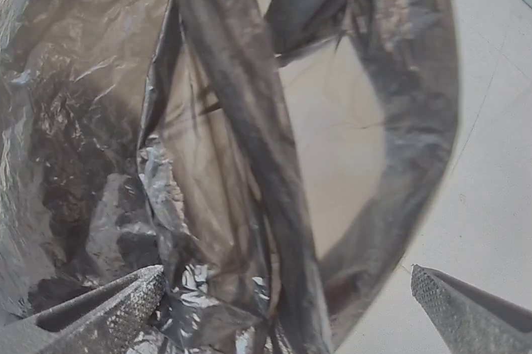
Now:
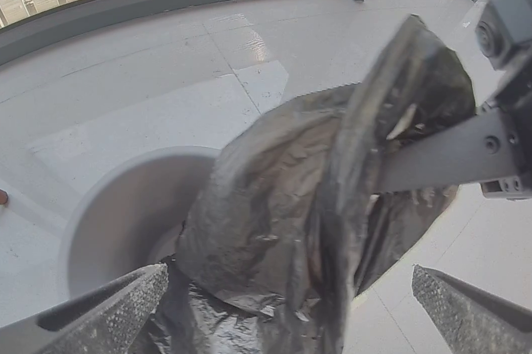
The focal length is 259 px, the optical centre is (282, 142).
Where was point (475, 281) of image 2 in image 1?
[510, 193]
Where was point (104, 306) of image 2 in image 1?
on the gripper
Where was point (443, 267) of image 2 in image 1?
[466, 182]
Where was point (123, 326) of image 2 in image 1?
on the gripper
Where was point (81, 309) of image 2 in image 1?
on the gripper
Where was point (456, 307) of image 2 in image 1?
on the gripper
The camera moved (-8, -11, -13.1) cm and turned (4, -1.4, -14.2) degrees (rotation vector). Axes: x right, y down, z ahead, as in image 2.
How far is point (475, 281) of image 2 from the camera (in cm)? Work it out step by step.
Match in image 1: (510, 193)
Lens distortion: too large to triangulate
Depth ≈ 44.0 cm
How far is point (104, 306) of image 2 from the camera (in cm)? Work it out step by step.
Match in image 1: it moves with the camera, so can't triangulate
Depth ≈ 5.6 cm
